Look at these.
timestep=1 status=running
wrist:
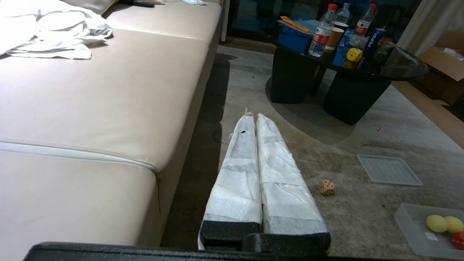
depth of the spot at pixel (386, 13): 49.9 inches.
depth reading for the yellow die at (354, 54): 42.2 inches.
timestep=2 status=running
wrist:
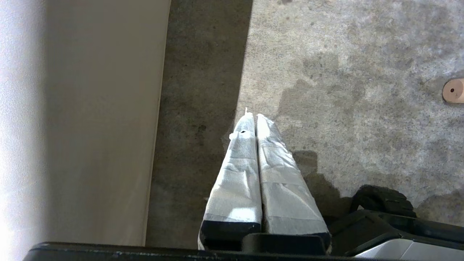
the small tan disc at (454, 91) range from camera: 20.6 inches.
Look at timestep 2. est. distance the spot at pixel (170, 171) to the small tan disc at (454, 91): 26.5 inches.
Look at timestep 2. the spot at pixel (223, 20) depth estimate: 19.8 inches.
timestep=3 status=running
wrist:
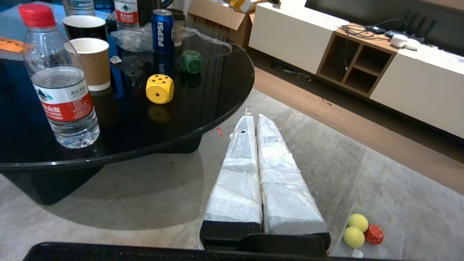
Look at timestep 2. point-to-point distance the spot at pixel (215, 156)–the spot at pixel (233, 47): 9.8 inches.
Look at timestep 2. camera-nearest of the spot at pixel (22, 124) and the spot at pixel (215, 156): The spot at pixel (22, 124).
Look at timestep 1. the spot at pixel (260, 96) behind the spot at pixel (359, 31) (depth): 11.0 inches.
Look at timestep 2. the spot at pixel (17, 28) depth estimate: 4.3 inches.
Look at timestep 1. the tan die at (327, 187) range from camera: 38.8 inches.
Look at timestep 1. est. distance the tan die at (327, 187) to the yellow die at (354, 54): 24.3 inches.
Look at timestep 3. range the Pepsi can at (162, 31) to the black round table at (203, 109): 12.4 inches.
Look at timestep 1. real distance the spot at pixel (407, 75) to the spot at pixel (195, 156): 40.7 inches.
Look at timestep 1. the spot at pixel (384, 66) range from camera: 44.3 inches.
